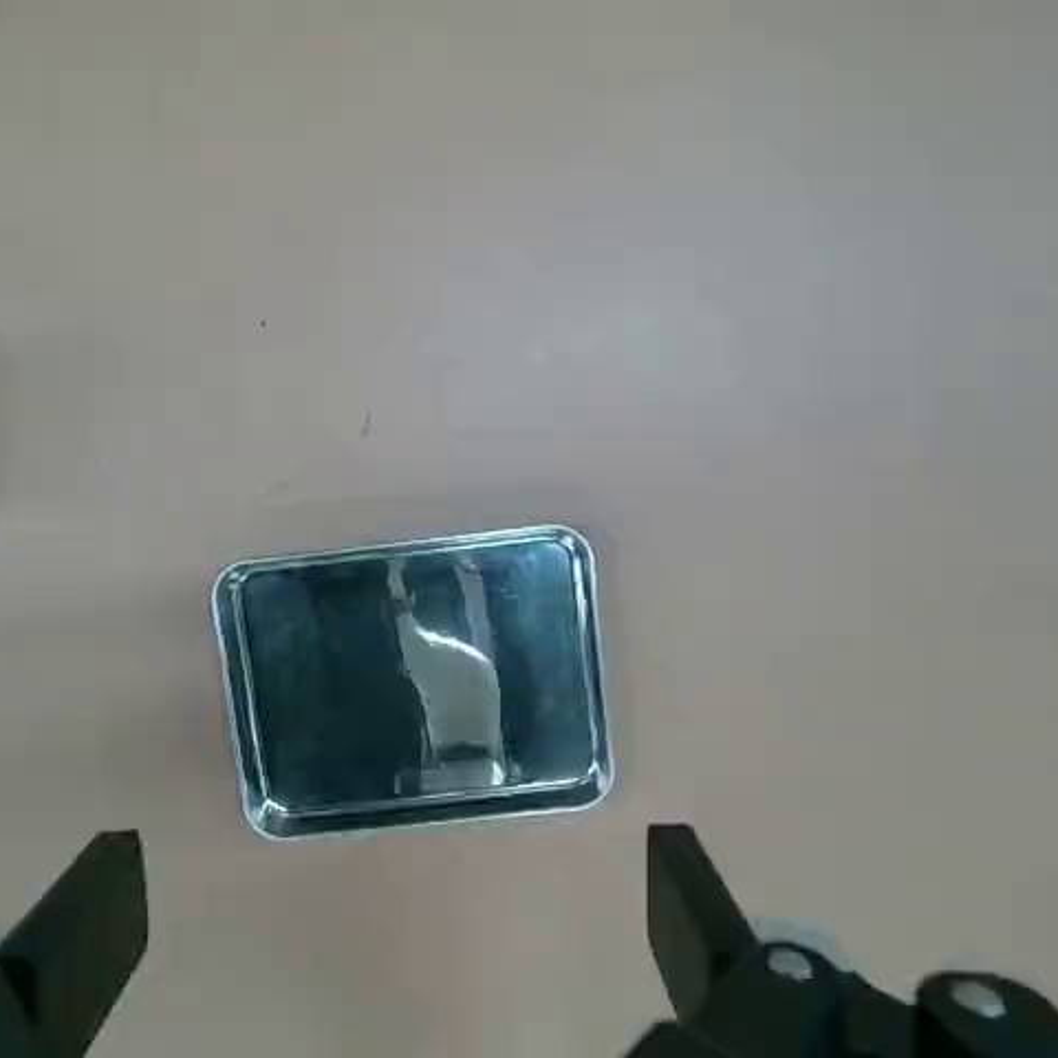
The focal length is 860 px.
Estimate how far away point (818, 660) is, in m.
0.608
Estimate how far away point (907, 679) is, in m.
0.608
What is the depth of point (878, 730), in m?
0.612
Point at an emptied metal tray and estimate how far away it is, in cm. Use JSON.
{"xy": [415, 682], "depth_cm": 60.6}
